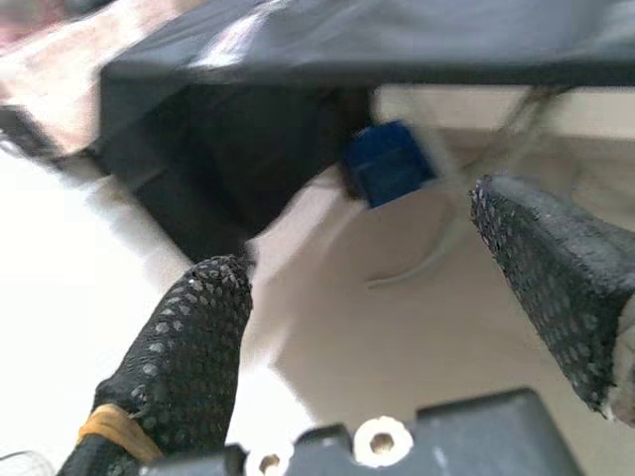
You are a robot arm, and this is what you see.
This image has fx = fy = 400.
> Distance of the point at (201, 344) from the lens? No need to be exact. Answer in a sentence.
The point at (201, 344) appears at a camera distance of 8cm.
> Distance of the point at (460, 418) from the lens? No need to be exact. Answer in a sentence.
The point at (460, 418) appears at a camera distance of 5cm.
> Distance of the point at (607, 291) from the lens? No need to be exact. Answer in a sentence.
The point at (607, 291) appears at a camera distance of 6cm.
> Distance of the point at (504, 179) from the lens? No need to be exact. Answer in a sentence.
The point at (504, 179) appears at a camera distance of 9cm.
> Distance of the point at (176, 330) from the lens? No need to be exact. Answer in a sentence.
The point at (176, 330) appears at a camera distance of 7cm.
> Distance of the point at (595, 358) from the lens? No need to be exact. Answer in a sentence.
The point at (595, 358) appears at a camera distance of 6cm.
